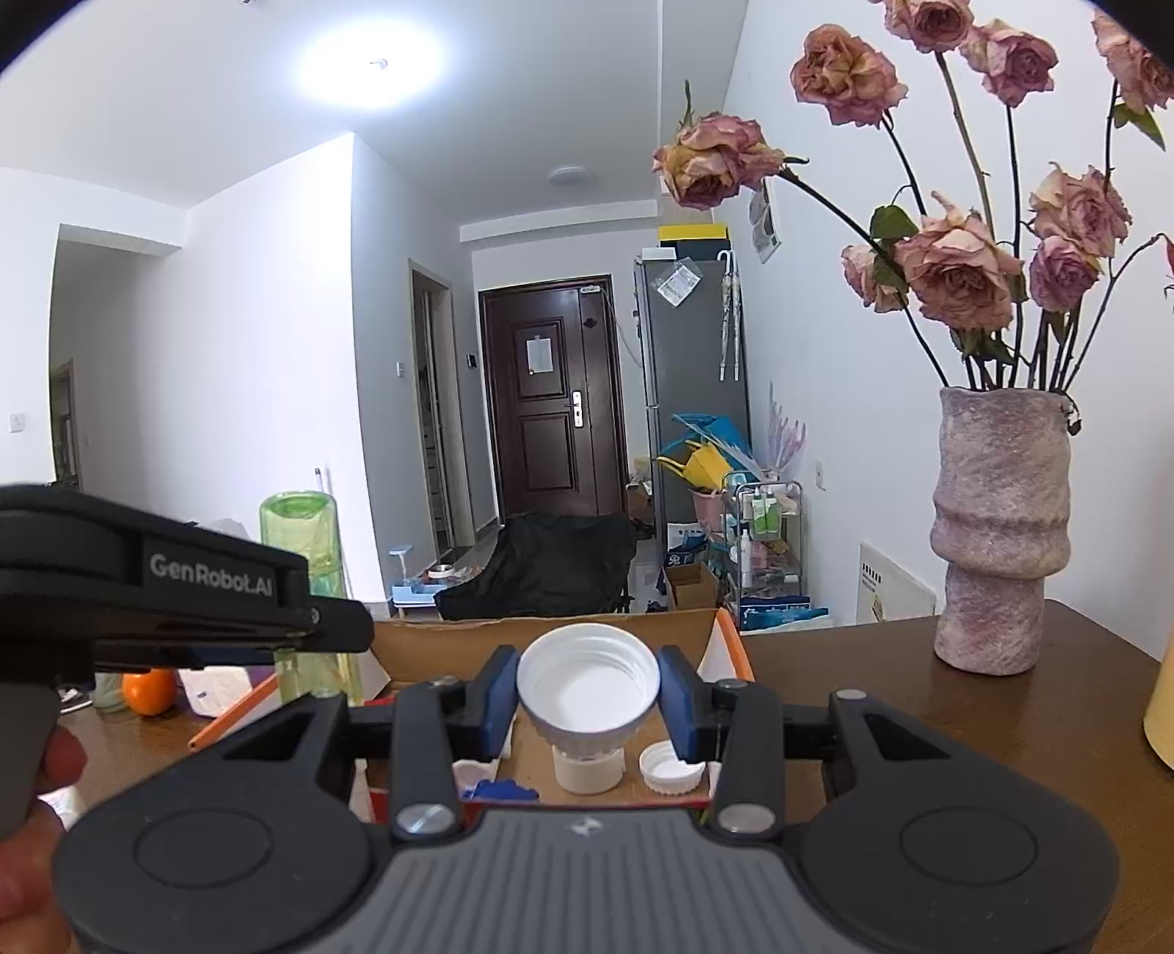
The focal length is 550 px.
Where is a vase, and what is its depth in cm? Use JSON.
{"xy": [1004, 494], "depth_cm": 32.7}
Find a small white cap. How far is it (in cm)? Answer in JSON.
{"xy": [670, 776], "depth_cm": 30.5}
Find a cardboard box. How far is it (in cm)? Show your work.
Position in the image: (695, 588)
Edges: (669, 591), (718, 584)
Apparent size = √((718 - 669)² + (591 - 584)²) = 49 px
Actual size ≈ 20.5 cm
Distance from the camera = focal length · actual size / apparent size = 550 · 20.5 / 49 = 230.1 cm
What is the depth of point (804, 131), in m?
1.233
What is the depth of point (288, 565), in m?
0.106
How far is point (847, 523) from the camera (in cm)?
147.5
